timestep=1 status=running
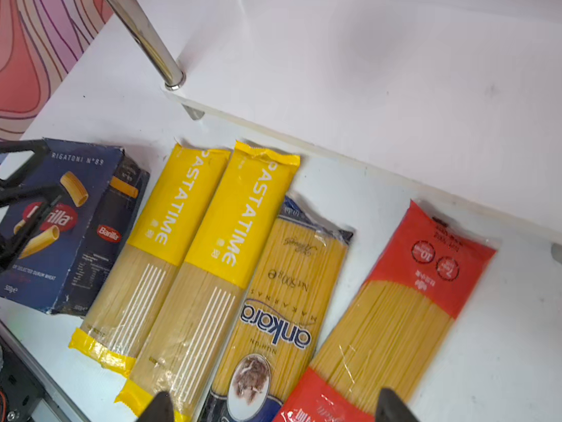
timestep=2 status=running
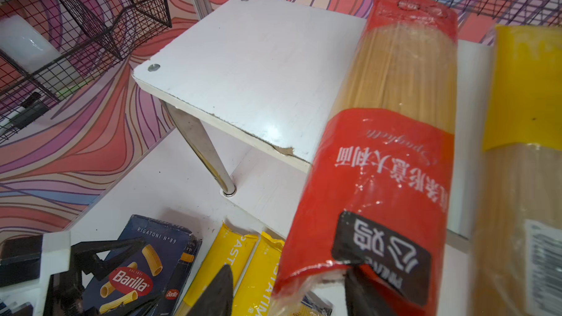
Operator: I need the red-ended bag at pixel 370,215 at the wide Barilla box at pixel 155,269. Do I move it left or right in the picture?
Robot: left
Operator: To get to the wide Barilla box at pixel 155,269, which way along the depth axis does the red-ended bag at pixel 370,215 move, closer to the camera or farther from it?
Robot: farther
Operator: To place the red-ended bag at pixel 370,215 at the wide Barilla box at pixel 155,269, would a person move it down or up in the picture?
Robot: down
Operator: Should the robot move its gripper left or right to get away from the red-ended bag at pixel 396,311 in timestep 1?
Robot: left
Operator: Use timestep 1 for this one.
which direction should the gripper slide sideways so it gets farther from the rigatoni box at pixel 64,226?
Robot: right
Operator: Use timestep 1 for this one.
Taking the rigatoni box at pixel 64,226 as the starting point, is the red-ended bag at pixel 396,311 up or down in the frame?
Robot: down
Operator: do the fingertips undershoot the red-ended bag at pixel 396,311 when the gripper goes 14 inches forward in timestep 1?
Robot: no
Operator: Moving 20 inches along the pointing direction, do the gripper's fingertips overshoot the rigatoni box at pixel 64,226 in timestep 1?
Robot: yes
